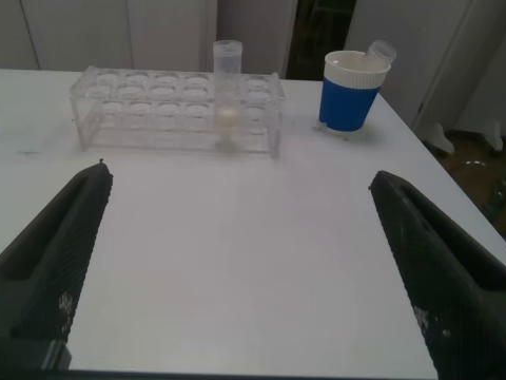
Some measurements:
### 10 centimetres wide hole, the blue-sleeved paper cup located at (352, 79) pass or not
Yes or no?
yes

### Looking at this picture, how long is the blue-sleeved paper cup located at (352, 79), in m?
0.106 metres

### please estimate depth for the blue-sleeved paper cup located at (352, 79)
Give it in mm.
401 millimetres

